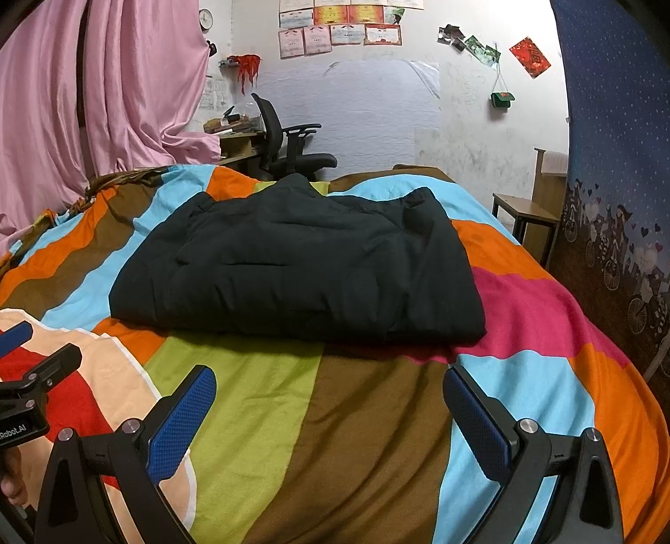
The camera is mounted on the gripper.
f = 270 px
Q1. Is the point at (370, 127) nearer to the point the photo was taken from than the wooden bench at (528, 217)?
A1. No.

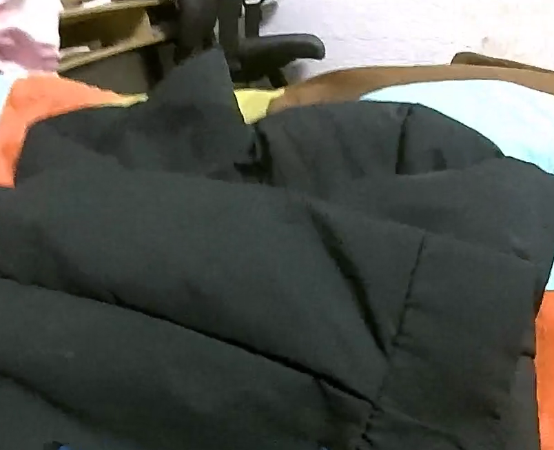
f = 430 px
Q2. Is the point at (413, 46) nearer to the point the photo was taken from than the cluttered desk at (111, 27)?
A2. No.

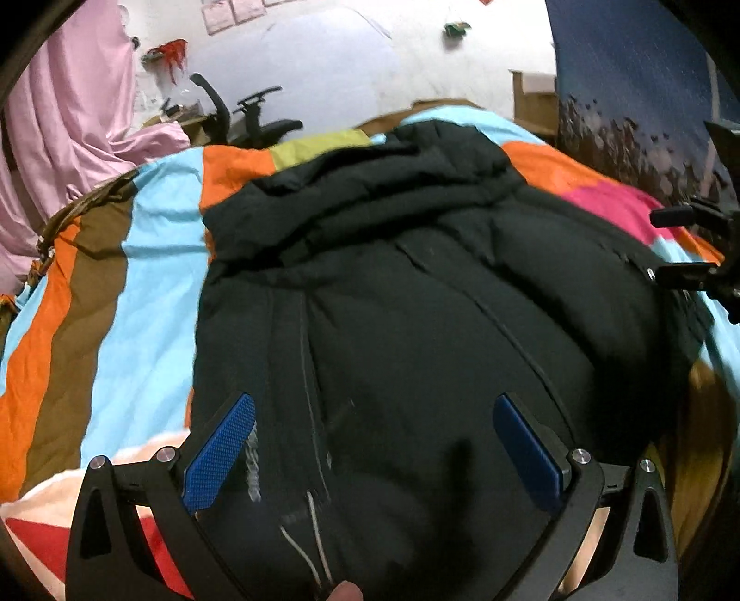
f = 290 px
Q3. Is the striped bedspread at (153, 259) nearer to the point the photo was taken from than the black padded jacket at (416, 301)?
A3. No.

